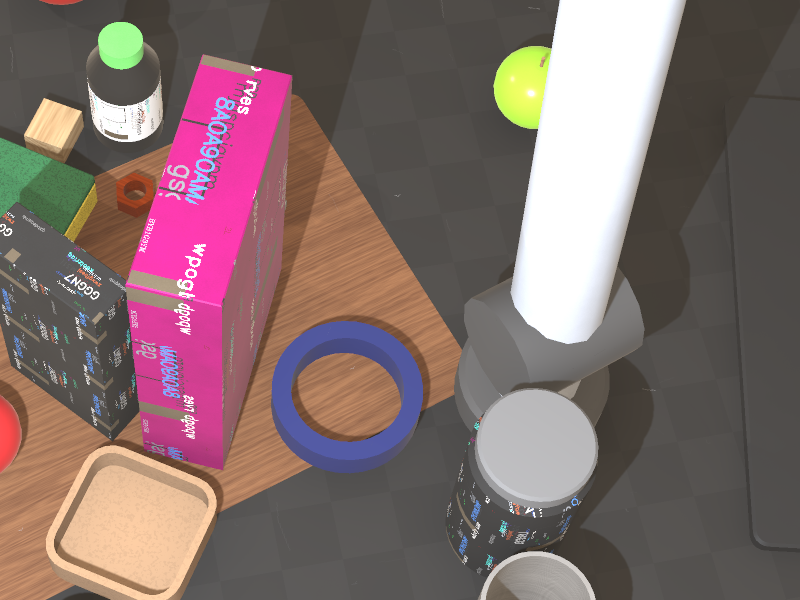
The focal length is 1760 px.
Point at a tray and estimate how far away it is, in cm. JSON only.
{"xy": [131, 527], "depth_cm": 114.3}
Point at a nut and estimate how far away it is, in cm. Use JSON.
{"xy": [132, 185], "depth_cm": 125.3}
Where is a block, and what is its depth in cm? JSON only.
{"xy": [54, 130], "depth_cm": 125.1}
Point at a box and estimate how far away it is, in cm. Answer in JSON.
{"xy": [210, 260], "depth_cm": 96.4}
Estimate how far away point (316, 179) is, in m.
1.276
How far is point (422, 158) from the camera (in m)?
1.293
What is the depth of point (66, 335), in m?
1.061
